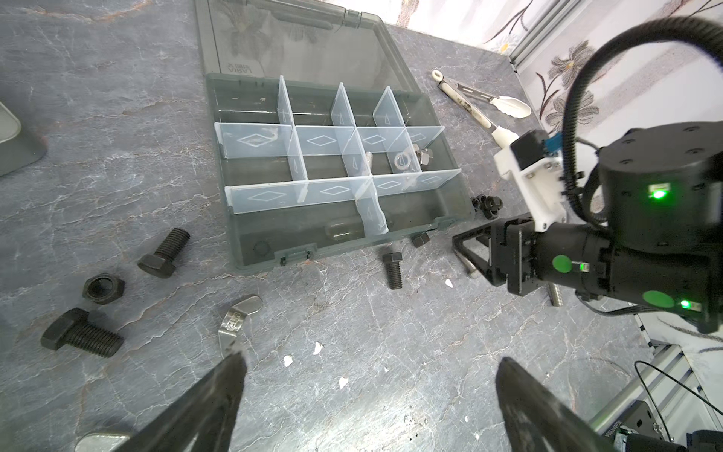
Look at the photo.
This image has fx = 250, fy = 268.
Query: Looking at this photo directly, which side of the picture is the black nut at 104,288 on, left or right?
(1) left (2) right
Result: 1
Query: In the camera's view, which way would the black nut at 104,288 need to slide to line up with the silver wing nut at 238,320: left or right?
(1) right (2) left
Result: 1
